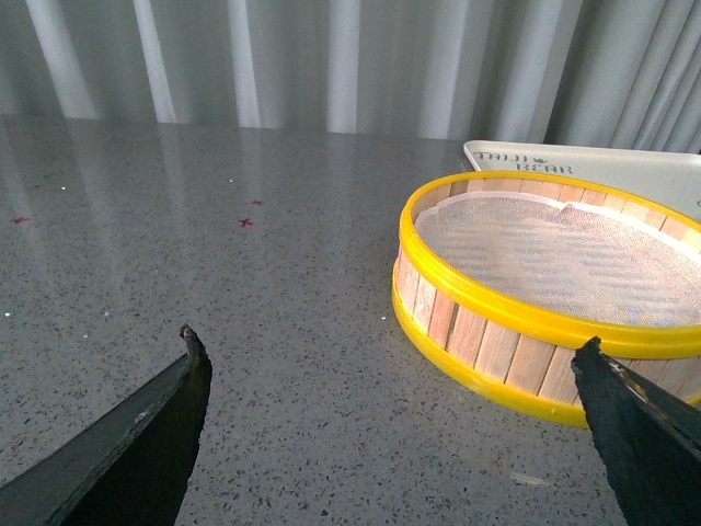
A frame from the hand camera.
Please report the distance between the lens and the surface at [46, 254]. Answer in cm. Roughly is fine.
37
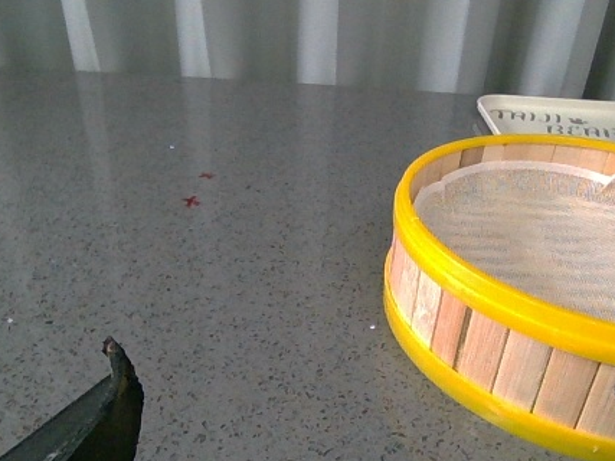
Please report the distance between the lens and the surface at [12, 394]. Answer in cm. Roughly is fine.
26
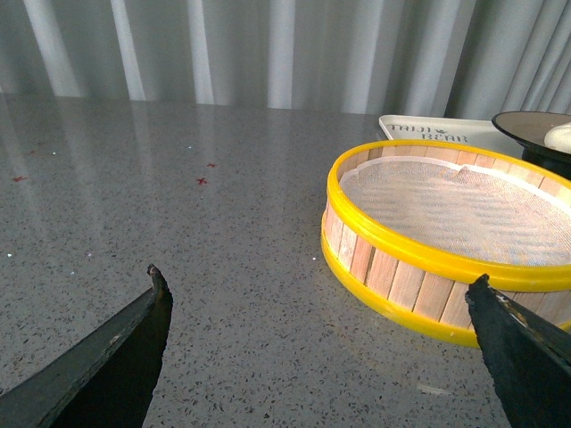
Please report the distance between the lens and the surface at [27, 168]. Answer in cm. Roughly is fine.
44
